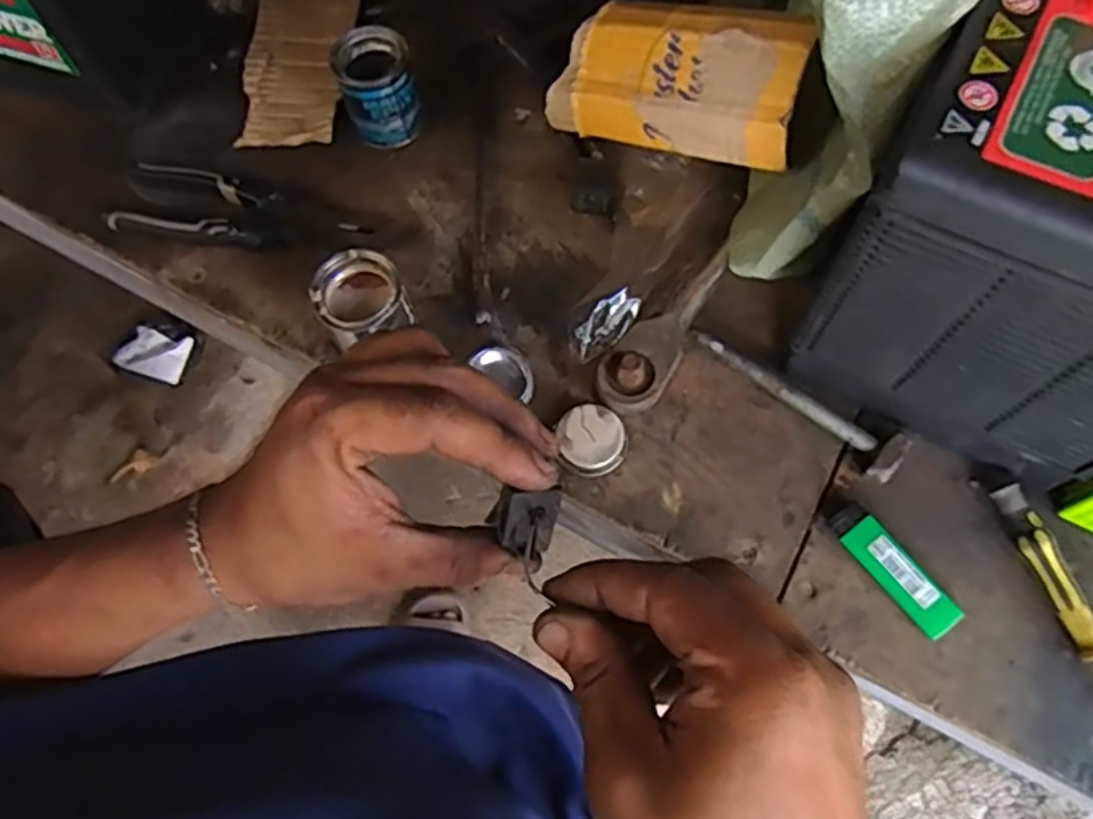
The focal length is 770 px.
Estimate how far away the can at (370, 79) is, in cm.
55.1
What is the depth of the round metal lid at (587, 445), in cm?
47.1
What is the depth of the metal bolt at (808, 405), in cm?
46.8
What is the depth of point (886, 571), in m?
0.422
